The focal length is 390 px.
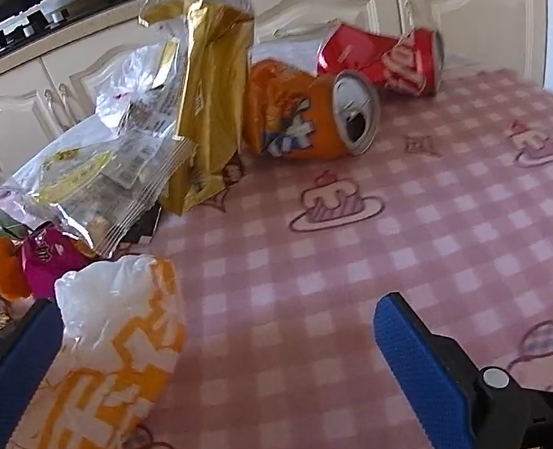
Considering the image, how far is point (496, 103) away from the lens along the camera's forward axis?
268 millimetres

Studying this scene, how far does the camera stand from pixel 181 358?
0.169 meters

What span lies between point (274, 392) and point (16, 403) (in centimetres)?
10.1

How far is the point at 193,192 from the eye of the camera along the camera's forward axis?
0.234m

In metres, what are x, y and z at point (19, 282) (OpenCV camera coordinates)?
(-0.152, 0.039, 0.195)

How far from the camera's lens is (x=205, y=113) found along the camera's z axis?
8.09 inches

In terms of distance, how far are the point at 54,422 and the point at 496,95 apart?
1.174 ft

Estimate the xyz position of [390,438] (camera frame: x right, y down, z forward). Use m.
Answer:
(0.045, 0.080, 0.125)

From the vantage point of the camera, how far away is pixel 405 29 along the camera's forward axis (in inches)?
28.57

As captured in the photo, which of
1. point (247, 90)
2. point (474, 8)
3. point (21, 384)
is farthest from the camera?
point (474, 8)

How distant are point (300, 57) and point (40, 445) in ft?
1.351

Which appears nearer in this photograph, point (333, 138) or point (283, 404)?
point (283, 404)

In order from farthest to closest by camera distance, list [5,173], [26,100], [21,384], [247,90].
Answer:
[5,173], [26,100], [247,90], [21,384]

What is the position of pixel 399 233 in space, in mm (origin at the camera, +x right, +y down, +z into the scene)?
(66, 6, 200)

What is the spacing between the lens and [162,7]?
20.1 centimetres

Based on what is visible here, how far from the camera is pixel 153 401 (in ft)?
0.502

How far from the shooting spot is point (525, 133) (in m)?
0.235

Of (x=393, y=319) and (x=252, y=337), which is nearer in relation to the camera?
(x=393, y=319)

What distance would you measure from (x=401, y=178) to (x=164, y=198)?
5.67 inches

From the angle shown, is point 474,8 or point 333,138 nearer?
point 333,138

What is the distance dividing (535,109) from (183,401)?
1.029 ft

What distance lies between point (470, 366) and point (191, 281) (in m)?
0.153

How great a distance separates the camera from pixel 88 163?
0.686 ft
